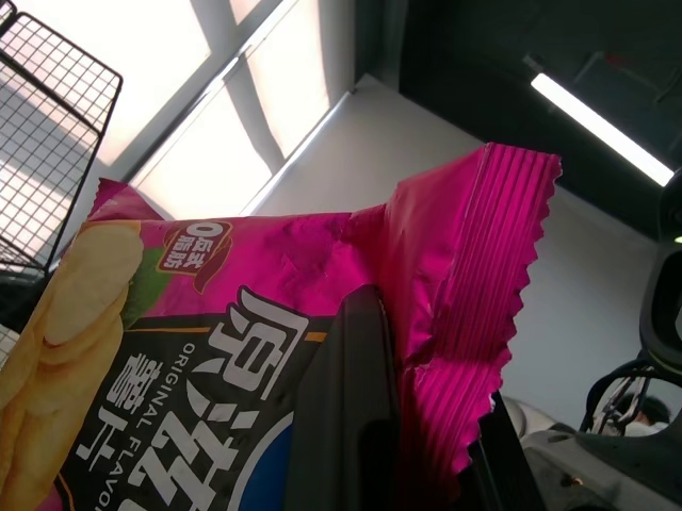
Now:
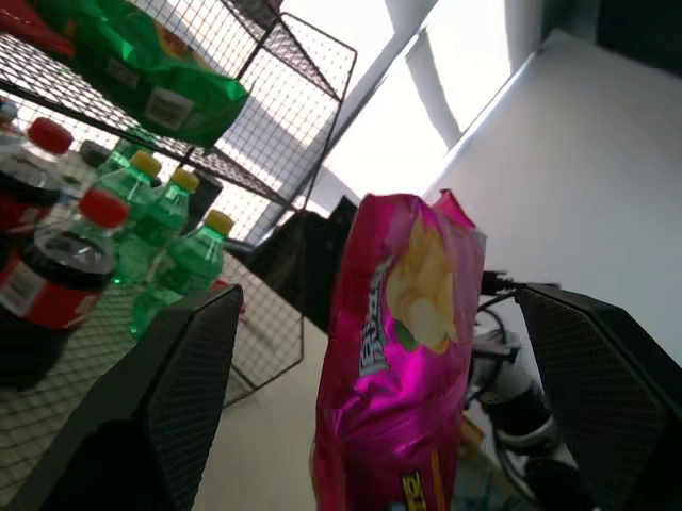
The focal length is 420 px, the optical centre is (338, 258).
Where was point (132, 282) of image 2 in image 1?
out of view
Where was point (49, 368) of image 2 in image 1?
out of view
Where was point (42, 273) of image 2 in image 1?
out of view
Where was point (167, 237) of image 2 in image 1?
out of view
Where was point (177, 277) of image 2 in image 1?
out of view
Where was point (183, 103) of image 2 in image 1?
out of view
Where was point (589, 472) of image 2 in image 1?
on the gripper
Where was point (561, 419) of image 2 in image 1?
on the gripper
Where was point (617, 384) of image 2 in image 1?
on the gripper
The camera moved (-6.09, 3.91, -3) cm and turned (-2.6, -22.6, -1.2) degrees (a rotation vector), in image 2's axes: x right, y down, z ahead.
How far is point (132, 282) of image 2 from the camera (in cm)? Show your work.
Match in image 1: out of view, so can't triangulate
Estimated depth ≈ 50.2 cm
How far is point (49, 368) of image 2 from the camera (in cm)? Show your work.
Match in image 1: out of view, so can't triangulate
Estimated depth ≈ 30.6 cm
